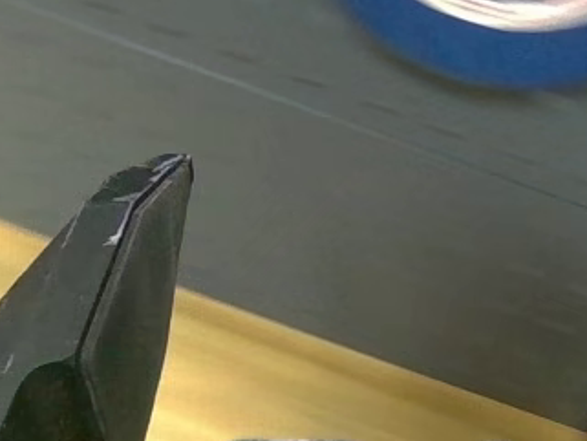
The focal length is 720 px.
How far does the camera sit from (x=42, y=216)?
330 mm

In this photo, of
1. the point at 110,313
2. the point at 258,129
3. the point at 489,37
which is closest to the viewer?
the point at 110,313

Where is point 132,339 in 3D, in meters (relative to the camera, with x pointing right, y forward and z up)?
(-0.021, 0.100, -0.015)

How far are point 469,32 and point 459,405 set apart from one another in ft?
0.593

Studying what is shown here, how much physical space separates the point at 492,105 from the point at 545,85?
1.9 cm

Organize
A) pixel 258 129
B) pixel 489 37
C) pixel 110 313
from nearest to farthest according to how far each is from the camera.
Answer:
pixel 110 313, pixel 489 37, pixel 258 129

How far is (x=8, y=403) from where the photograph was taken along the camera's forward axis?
0.077 m

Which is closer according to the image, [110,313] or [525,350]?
[110,313]

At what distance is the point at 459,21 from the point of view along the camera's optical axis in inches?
7.72

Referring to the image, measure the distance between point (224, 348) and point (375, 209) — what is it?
0.324ft

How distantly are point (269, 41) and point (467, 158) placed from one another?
75mm

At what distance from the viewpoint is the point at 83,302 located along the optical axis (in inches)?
3.52

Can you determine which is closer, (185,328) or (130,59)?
(130,59)

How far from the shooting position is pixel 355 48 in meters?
0.219

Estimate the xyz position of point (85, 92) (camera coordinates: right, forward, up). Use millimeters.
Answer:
(-77, 269, 48)

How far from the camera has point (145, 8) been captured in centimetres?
23.4

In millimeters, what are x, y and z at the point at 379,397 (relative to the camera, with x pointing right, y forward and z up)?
(37, 315, -74)

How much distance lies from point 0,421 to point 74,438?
0.58 inches

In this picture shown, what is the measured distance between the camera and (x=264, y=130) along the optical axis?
0.255m

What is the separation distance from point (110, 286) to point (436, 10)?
137mm

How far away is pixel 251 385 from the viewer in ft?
1.015

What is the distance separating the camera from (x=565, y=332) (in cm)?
28.0
